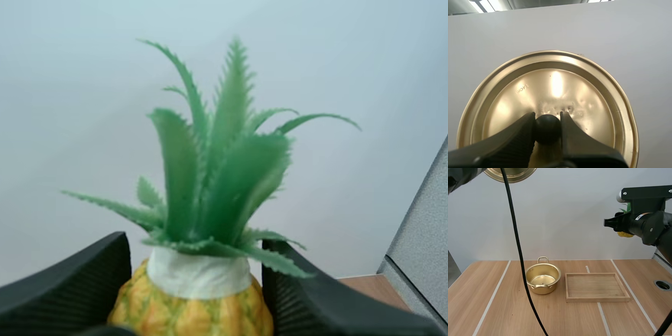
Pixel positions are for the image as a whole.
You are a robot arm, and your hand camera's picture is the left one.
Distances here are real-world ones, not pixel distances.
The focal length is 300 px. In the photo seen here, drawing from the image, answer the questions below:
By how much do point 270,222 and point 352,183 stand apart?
0.128 m

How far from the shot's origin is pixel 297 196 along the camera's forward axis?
1.349 feet

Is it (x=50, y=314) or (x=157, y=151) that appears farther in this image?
(x=157, y=151)

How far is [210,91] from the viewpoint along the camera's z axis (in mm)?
312

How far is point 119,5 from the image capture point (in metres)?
0.258

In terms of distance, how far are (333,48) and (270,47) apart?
0.070m

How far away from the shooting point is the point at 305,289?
0.074 meters

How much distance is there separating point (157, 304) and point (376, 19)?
1.114ft

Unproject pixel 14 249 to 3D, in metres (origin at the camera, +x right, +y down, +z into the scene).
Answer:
(-0.270, 0.106, 0.384)

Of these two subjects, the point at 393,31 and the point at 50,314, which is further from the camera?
the point at 393,31

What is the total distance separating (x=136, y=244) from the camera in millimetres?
411

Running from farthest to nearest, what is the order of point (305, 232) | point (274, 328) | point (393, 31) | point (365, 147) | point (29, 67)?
point (305, 232) → point (365, 147) → point (393, 31) → point (29, 67) → point (274, 328)

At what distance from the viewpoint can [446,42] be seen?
1.074 feet

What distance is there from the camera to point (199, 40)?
0.283 m

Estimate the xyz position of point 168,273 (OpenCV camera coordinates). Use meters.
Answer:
(-0.017, 0.032, 0.090)

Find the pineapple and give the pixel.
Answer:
(195, 208)

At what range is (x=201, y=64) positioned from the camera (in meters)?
0.295

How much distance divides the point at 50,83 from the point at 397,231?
21.21 inches
